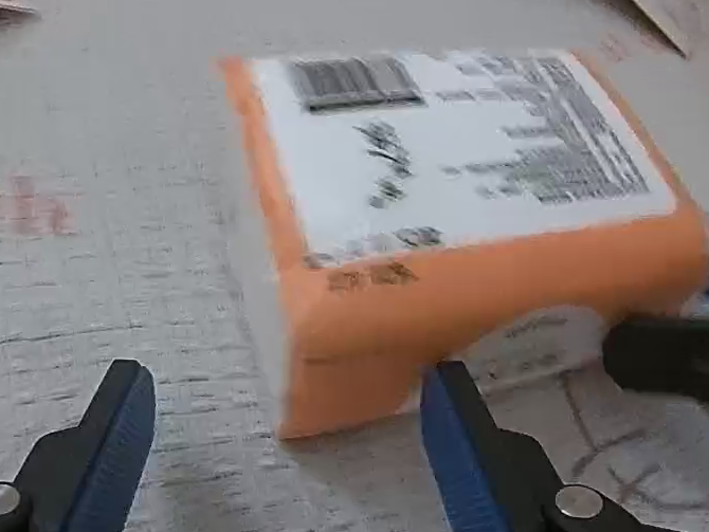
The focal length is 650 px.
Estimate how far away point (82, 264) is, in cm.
16.0
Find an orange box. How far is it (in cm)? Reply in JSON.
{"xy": [477, 205], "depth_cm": 12.8}
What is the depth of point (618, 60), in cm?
27.7
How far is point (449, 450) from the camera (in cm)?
10.1
